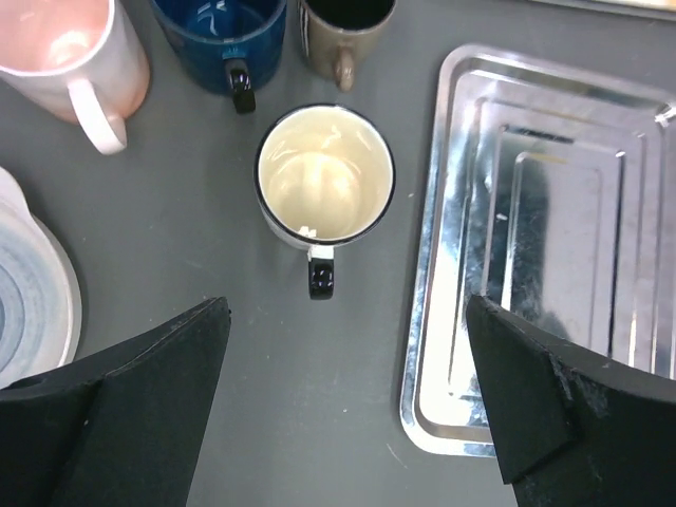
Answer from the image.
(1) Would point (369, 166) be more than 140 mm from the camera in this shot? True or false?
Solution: True.
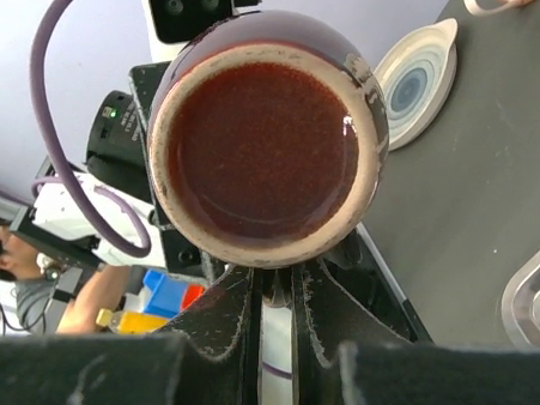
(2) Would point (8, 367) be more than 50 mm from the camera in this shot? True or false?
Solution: False.
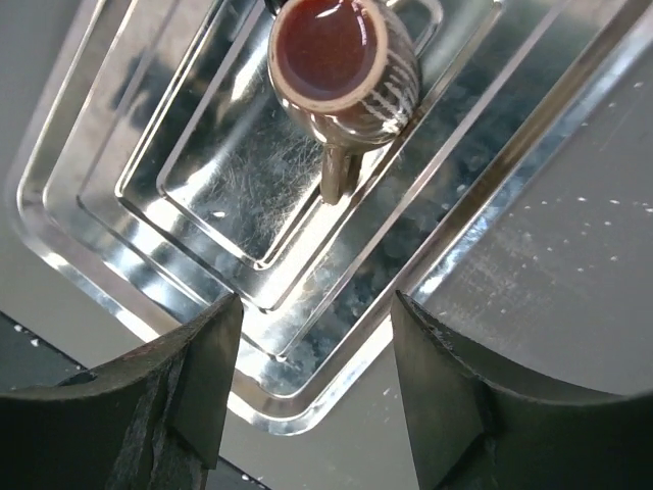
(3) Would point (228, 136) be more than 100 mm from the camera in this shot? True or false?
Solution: True.
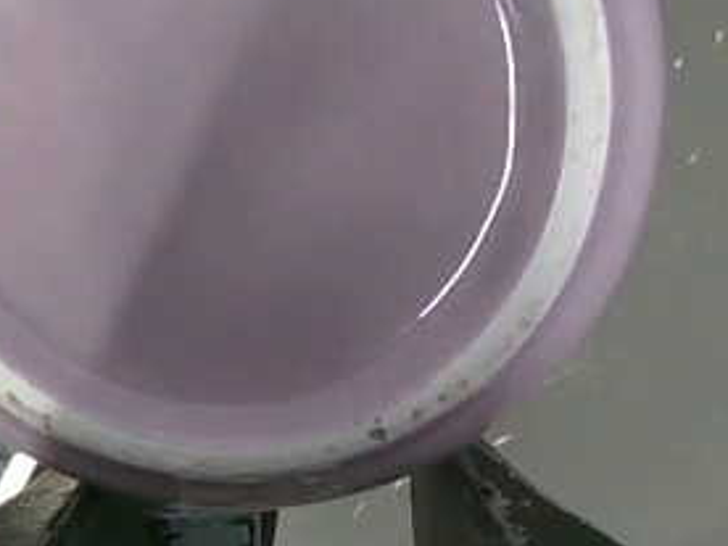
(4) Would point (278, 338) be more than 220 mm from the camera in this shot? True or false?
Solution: False.
